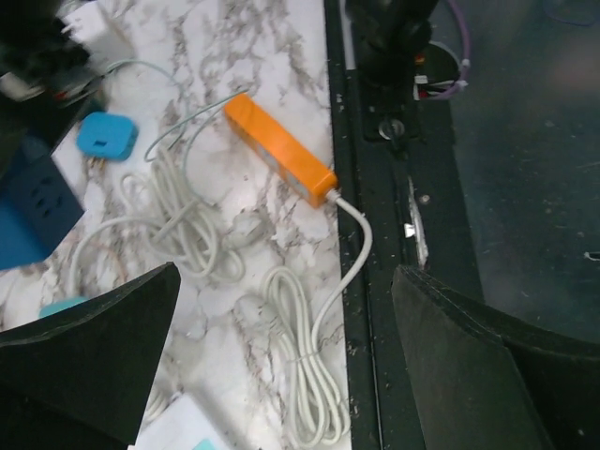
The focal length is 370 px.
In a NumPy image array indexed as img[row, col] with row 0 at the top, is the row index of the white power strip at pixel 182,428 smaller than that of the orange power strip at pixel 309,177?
no
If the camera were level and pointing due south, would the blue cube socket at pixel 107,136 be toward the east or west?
east
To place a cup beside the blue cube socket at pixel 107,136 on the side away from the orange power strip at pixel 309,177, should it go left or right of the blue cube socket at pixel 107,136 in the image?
left
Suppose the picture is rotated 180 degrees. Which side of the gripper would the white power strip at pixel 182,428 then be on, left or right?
right
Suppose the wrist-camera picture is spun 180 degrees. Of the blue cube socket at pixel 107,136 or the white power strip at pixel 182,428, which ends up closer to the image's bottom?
the blue cube socket
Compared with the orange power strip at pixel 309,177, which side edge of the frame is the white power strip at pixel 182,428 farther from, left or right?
right
